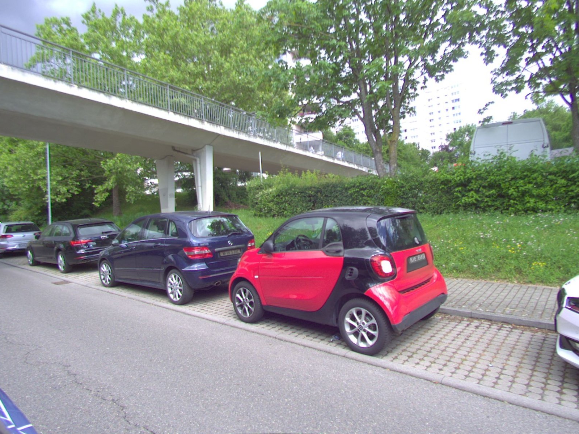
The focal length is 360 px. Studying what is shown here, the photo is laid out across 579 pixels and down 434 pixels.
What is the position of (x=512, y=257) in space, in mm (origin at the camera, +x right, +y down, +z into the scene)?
(4152, 732, 6816)

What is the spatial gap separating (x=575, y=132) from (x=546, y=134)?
101 centimetres

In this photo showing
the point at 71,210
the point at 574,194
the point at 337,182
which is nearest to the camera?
the point at 574,194

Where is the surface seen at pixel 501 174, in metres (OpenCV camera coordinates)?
(5.15, -1.00, 8.92)

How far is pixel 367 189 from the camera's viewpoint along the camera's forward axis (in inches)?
428

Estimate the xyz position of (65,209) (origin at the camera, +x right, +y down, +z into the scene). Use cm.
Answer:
(-2091, -70, 3314)

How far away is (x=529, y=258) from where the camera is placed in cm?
665

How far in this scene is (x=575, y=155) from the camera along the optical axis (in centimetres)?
819

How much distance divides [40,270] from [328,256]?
10.5m

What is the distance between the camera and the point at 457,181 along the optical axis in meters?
9.50

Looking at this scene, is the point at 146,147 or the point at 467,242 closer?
the point at 467,242

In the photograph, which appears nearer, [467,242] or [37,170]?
[467,242]

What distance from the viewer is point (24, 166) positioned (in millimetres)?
27758

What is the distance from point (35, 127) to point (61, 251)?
6891mm

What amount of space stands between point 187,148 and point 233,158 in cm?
554

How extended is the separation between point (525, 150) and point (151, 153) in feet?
53.6

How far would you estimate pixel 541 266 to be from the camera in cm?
638

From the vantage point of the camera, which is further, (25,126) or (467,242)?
(25,126)

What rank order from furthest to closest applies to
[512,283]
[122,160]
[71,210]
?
[71,210]
[122,160]
[512,283]

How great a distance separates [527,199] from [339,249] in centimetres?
715

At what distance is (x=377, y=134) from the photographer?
11185 mm

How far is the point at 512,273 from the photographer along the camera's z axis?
6.46 m

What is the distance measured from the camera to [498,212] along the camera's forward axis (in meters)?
9.13
